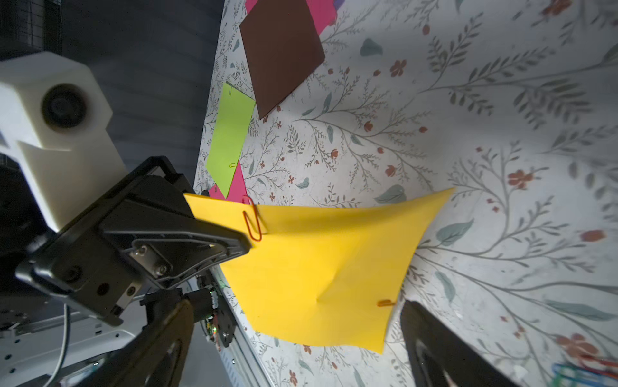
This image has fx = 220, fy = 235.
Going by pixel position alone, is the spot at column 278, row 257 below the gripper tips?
No.
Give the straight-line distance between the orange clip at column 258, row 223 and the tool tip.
2.0 in.
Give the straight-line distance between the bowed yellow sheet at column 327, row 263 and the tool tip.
2.1 in.
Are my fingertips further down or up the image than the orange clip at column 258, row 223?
Down.
